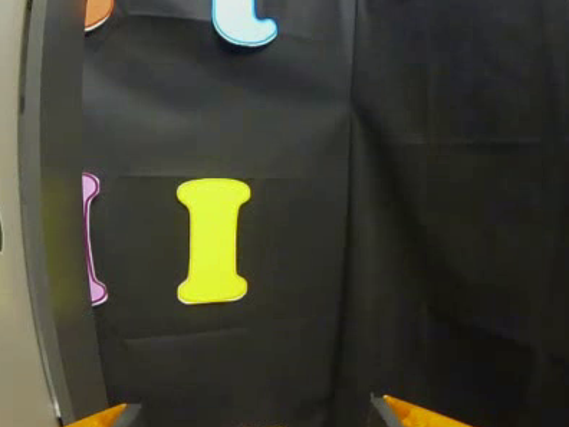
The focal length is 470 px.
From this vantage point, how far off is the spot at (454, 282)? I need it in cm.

about 87.4 centimeters

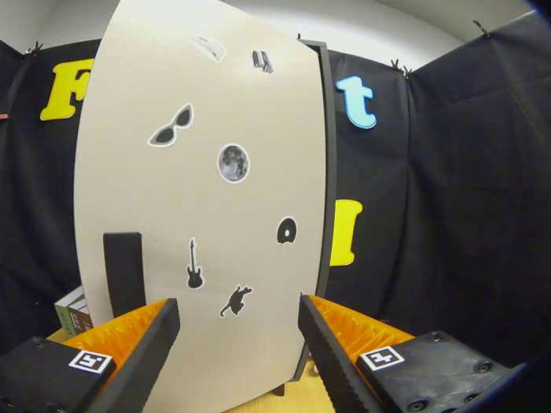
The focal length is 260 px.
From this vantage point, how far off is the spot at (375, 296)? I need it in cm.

about 113.3 centimeters

